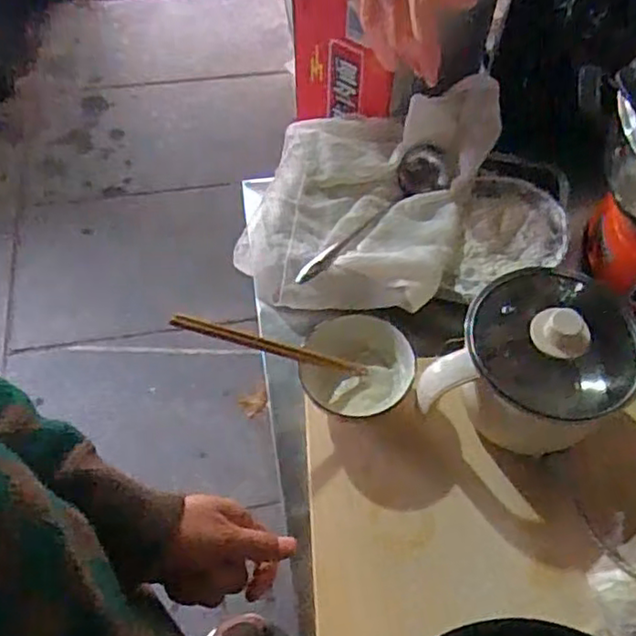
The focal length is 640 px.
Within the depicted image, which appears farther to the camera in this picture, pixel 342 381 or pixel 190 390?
pixel 190 390

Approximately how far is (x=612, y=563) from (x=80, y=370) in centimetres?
135.4

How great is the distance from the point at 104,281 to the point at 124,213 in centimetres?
20.4

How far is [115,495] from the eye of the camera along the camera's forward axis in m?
0.410

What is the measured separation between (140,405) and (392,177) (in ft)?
3.184

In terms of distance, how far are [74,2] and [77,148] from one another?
555 mm

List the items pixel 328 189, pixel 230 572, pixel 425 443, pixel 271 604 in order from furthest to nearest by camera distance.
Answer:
pixel 271 604 → pixel 328 189 → pixel 425 443 → pixel 230 572

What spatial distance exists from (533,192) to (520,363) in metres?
0.292

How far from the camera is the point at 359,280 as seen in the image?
0.740 metres

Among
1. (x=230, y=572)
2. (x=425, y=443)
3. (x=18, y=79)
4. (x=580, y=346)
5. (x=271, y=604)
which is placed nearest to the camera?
(x=230, y=572)

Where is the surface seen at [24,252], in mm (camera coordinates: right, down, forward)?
(-775, -171, 1749)

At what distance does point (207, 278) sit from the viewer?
165.8cm

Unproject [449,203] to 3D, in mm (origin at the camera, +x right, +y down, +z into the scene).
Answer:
(168, -145, 812)

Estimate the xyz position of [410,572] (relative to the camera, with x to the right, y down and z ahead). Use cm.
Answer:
(9.1, 24.9, 61.2)

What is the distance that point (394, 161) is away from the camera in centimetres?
84.4

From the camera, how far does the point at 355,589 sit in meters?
0.610

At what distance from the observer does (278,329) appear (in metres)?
0.781

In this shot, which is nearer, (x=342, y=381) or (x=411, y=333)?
(x=342, y=381)

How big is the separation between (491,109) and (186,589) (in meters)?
0.664

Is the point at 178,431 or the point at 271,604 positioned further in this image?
the point at 178,431

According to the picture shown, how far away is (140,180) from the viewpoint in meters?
1.877

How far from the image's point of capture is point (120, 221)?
5.716 ft

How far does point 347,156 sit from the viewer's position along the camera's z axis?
2.748 ft
